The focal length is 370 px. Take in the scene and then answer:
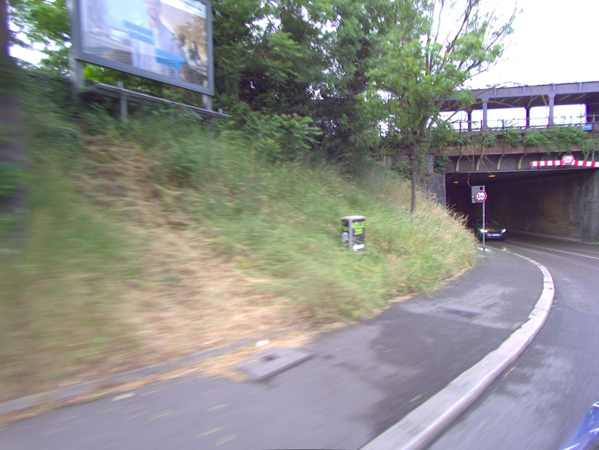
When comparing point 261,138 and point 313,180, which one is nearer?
point 313,180

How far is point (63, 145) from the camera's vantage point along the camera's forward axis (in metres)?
6.93

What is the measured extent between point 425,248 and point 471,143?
14255 millimetres

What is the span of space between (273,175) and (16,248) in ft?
23.6

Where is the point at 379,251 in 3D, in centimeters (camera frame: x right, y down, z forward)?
(199, 64, 923)

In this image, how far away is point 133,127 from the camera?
868 cm

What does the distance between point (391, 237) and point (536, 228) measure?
989 inches

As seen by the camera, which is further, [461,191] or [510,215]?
[461,191]

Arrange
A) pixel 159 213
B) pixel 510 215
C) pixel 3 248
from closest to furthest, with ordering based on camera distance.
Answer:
pixel 3 248
pixel 159 213
pixel 510 215

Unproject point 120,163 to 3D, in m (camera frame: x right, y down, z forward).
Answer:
(-3.56, -1.17, 7.45)

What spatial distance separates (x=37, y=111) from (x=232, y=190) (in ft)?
13.8

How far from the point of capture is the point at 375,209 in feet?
38.1

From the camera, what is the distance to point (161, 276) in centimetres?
472

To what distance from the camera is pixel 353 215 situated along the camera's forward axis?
339 inches

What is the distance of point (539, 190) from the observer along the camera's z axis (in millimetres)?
28169

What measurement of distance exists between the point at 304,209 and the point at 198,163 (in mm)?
2707

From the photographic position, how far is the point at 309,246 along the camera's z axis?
6603 millimetres

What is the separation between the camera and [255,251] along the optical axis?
5887 mm

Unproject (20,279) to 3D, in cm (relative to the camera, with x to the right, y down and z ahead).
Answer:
(-252, 47, 342)

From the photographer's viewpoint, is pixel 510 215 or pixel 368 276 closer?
pixel 368 276

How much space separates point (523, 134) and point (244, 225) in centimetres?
2171

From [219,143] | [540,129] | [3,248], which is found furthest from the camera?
[540,129]

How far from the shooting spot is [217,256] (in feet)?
18.4
